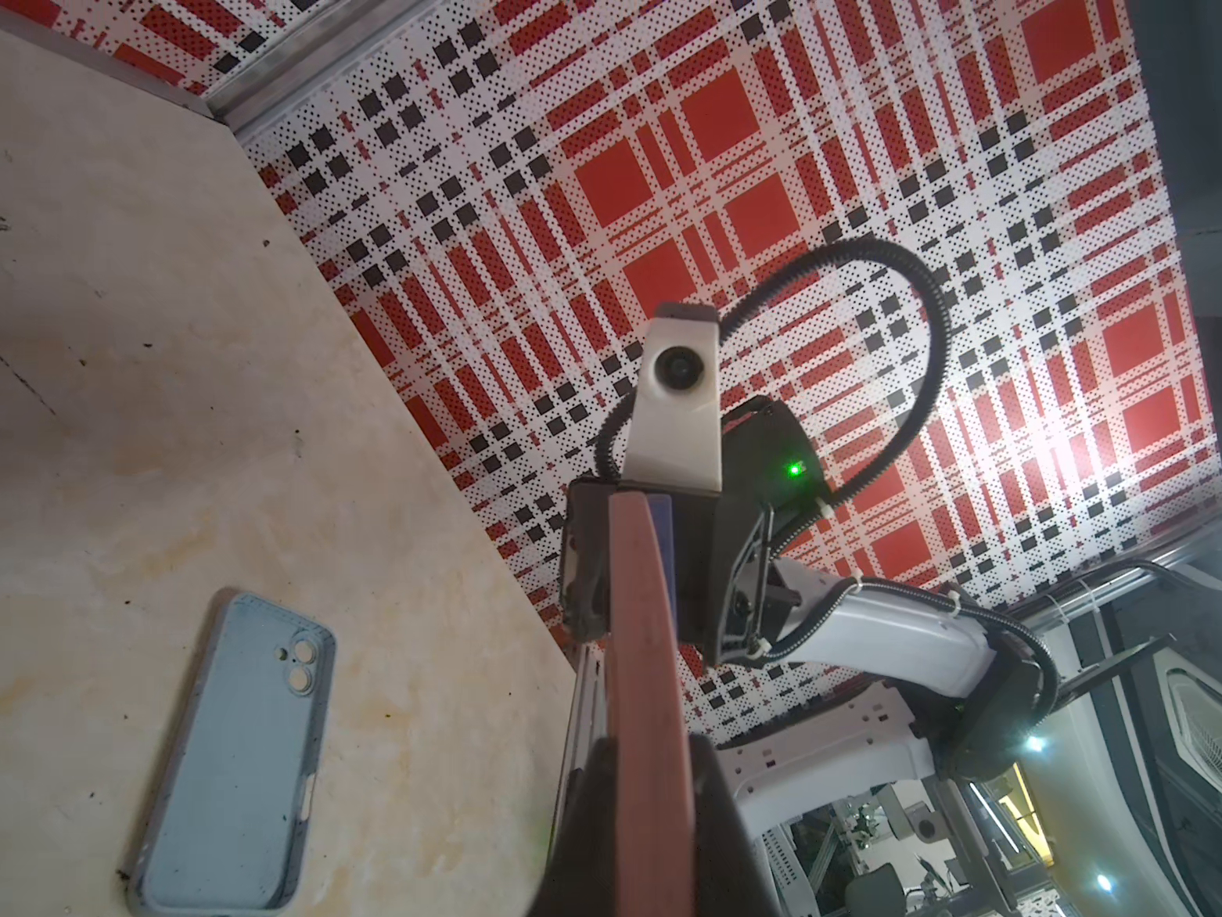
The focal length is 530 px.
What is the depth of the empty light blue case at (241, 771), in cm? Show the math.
Physical size ≈ 7.8 cm
Edge pixels: (164, 746), (310, 795)
Size in pixels = √((310 − 164)² + (795 − 746)²) = 154 px
Distance from the camera = focal length × physical size / size in pixels = 530 × 7.8 / 154 = 26.8 cm
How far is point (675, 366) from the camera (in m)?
0.234
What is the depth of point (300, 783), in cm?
30.0
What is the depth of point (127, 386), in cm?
31.3
